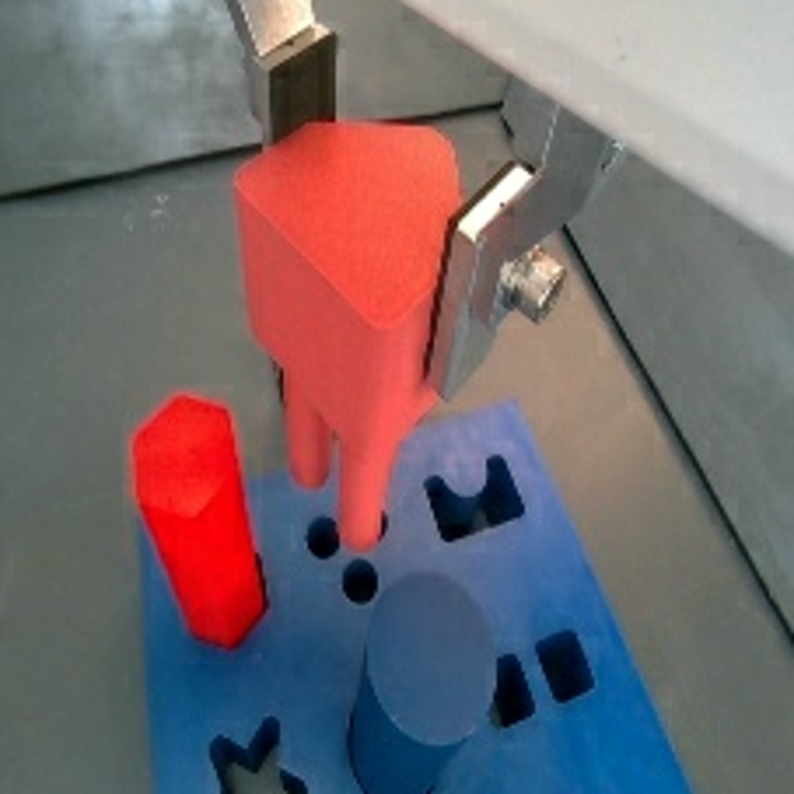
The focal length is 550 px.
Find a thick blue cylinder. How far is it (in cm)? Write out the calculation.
Position in the image: (424, 687)
Edge pixels: (362, 681), (486, 707)
Size in pixels = √((486 - 362)² + (707 - 681)²) = 127 px
Physical size ≈ 3.7 cm
Distance from the camera = focal length · physical size / size in pixels = 550 · 3.7 / 127 = 16.0 cm
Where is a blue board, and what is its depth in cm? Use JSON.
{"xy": [571, 736], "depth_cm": 25.0}
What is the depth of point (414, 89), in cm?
55.1
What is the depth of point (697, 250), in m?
0.41
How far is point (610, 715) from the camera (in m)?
0.25
